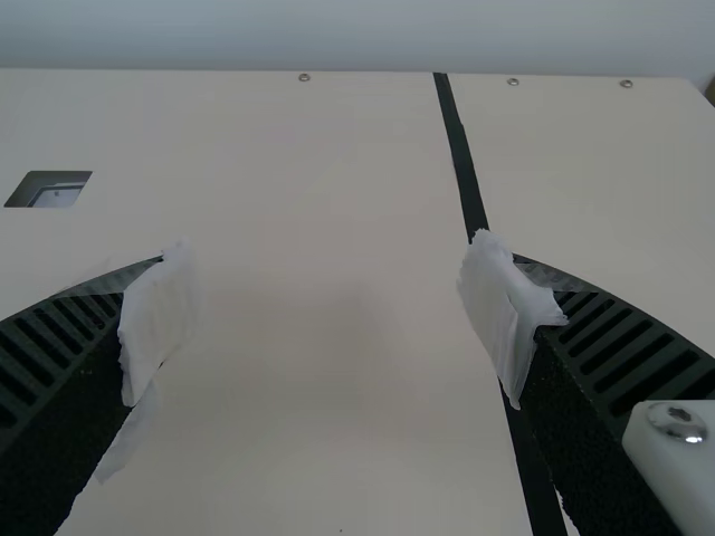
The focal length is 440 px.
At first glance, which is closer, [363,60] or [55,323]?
[55,323]

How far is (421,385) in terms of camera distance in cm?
29.5

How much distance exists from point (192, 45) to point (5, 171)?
269 millimetres

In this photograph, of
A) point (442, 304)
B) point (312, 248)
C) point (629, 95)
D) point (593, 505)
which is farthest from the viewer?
point (629, 95)

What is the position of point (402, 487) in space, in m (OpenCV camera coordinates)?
(0.026, 0.129, 0.257)

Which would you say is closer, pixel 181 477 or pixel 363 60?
pixel 181 477

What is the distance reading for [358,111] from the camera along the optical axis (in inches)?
19.29

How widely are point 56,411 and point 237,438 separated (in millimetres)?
221

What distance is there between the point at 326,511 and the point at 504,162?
1.159ft

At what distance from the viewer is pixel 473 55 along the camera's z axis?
56.3 cm

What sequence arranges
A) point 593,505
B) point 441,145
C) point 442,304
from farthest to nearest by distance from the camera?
point 441,145
point 442,304
point 593,505

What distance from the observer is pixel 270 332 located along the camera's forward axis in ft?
1.045

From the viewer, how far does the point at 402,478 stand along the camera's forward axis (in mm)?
260

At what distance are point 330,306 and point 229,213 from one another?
133 millimetres

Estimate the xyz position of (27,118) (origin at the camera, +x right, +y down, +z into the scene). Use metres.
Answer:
(-0.359, -0.161, 0.470)

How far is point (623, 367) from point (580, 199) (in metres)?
0.386

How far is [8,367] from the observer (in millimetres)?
70

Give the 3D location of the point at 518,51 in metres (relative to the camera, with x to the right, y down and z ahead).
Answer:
(0.206, -0.277, 0.559)

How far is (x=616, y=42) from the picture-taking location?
548mm

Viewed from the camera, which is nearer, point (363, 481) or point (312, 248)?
point (363, 481)

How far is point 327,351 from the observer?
0.310 m

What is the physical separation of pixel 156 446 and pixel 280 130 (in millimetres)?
326

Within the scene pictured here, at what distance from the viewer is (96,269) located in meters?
0.348
